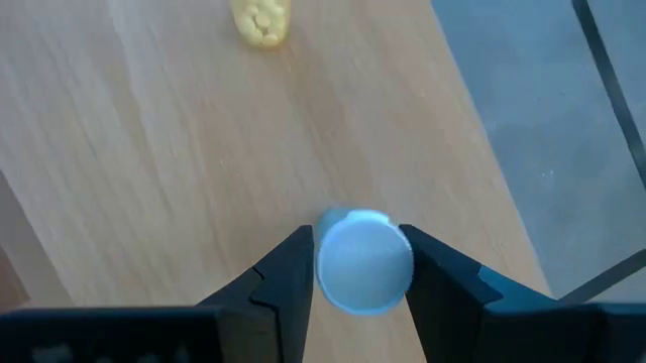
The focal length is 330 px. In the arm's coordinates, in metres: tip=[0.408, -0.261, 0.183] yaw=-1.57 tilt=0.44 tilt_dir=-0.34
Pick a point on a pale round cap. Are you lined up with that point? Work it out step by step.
Pale round cap: pixel (364, 259)
Going straight down, the gripper lands at: (362, 237)
Offset right in the image ≈ -0.005 m
Offset up in the image ≈ -0.004 m
Image right, in the arm's axes = (cos(yaw), sin(yaw)) = (cos(-1.57), sin(-1.57)) = (0.001, -1.000)
Image up, in the arm's axes = (-sin(yaw), cos(yaw)) = (1.000, 0.001)
Move = offset right × image right + offset up × image up = -0.005 × (0.001, -1.000) + (-0.004) × (1.000, 0.001) = (-0.004, 0.005) m
New position = tip + move = (0.408, -0.261) + (-0.004, 0.005) = (0.404, -0.256) m
Length of the move = √((-0.004)² + 0.005²) = 0.006 m
Lined up (within 0.02 m)? 0.006 < 0.02, so yes
